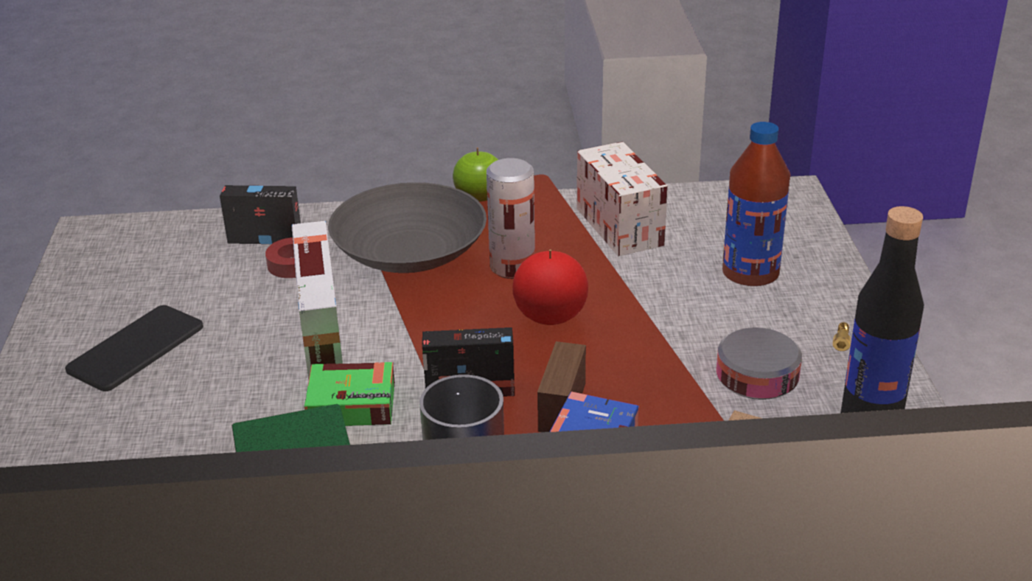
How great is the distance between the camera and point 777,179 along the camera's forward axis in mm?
1404

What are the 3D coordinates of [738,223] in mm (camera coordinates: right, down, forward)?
(249, -75, 1437)

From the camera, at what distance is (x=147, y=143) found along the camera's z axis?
12.125 feet

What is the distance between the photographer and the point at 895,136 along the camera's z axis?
3.105 meters

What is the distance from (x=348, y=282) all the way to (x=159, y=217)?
0.995 feet

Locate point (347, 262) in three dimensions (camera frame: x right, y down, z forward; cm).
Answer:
(-20.1, -3.3, 153.3)

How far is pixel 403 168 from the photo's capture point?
353.6 cm

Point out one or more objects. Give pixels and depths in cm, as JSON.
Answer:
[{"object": "can", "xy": [510, 214], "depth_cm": 144.2}, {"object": "bottle", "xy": [887, 322], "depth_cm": 117.7}]

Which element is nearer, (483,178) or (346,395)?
(346,395)

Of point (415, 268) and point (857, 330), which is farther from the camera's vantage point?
point (415, 268)

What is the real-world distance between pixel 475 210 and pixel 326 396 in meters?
0.373

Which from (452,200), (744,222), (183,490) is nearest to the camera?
(183,490)

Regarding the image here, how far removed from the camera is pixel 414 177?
137.51 inches

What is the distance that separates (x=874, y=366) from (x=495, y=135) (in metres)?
2.569

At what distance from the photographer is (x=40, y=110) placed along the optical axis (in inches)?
153.38

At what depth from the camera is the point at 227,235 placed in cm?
156.8

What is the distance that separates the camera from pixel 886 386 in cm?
121.6

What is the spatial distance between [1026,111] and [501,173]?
9.163 ft
